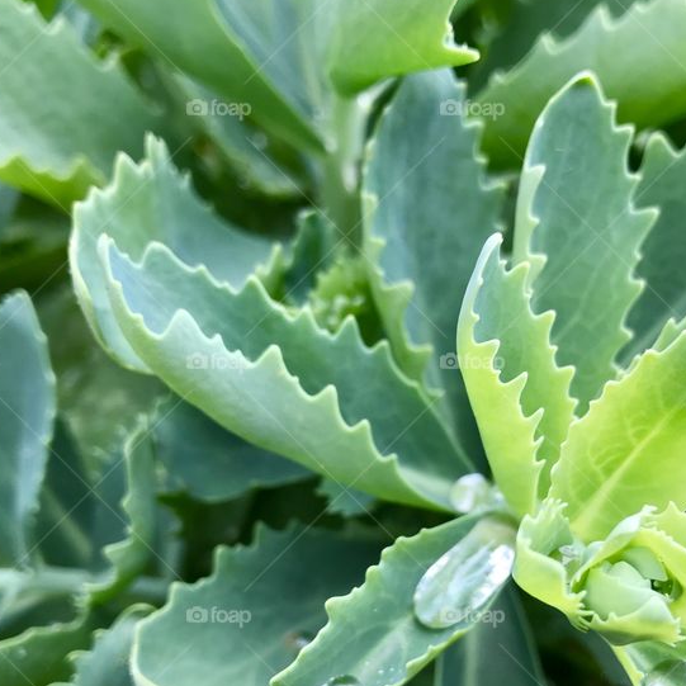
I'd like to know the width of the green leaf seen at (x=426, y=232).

1.2cm

